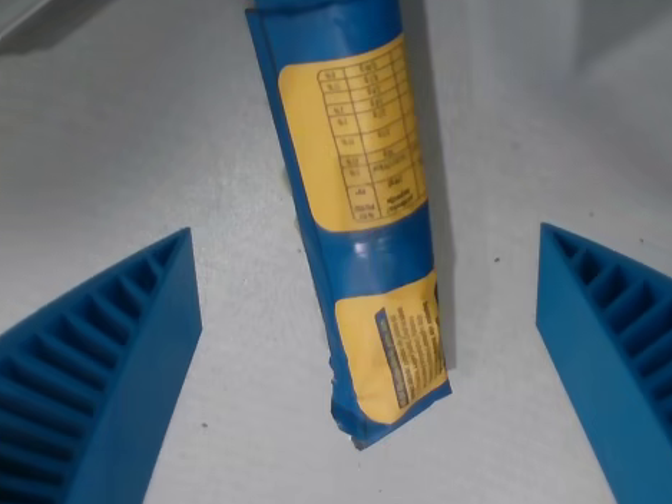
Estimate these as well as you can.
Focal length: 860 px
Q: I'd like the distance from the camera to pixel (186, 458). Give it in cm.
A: Roughly 31.7 cm.
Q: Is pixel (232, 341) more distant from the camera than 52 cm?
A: No.
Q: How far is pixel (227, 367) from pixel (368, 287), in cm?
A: Roughly 7.3 cm.
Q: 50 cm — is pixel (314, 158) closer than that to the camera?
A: Yes.
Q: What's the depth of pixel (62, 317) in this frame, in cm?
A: Roughly 12.0 cm.
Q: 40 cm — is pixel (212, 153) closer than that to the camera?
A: Yes.
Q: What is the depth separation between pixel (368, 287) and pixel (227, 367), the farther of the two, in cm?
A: Roughly 4.9 cm.
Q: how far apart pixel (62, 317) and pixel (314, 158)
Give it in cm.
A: Roughly 12.3 cm.
